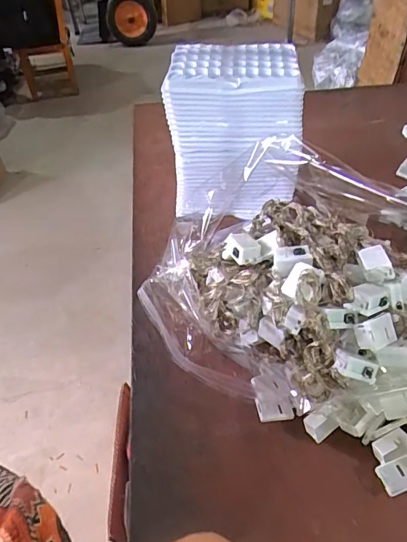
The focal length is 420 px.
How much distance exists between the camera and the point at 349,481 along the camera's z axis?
0.985 feet

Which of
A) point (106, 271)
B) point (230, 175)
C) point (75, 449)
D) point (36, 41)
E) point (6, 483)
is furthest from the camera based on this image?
point (36, 41)

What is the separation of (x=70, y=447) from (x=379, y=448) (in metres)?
0.929

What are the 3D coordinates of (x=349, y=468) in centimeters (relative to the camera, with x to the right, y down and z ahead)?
(10.5, 14.3, 30.6)

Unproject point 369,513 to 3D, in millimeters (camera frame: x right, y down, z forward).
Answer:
(113, 165, 287)

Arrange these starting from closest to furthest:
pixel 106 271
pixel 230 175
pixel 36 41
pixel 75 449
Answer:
pixel 230 175
pixel 75 449
pixel 106 271
pixel 36 41

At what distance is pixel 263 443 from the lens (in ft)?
1.043

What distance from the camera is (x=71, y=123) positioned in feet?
6.877

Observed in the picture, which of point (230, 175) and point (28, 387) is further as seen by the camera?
point (28, 387)

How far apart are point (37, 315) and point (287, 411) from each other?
1.184 m

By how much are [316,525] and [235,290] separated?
17.1 centimetres

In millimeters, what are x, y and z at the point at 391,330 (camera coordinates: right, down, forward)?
(123, 39, 276)

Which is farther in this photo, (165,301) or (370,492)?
(165,301)

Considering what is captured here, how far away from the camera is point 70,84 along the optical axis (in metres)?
2.373

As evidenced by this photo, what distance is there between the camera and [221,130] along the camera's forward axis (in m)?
0.413

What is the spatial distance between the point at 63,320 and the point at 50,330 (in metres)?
0.048

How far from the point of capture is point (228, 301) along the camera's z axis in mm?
331

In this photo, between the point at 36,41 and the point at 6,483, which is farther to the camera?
the point at 36,41

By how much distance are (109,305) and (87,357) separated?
0.205 metres

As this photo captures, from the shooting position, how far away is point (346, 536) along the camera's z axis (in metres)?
0.280

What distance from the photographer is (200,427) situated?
1.086 ft

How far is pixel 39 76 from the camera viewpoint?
251.3cm

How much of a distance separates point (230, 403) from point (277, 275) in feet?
0.373
